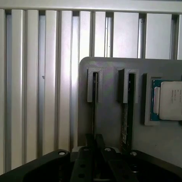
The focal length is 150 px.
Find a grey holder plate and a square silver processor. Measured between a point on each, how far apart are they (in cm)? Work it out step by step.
Grey holder plate: pixel (109, 124), depth ≈ 17.4 cm
Square silver processor: pixel (175, 99), depth ≈ 16.0 cm
Offset in the image plane ≈ 7.5 cm
Depth offset = 17.4 − 16.0 = 1.4 cm
Distance = √(offset in the image plane² + depth offset²) = √(7.5² + 1.4²) = 7.6 cm
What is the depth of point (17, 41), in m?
0.177
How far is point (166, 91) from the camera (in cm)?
15.9
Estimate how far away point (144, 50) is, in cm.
17.9
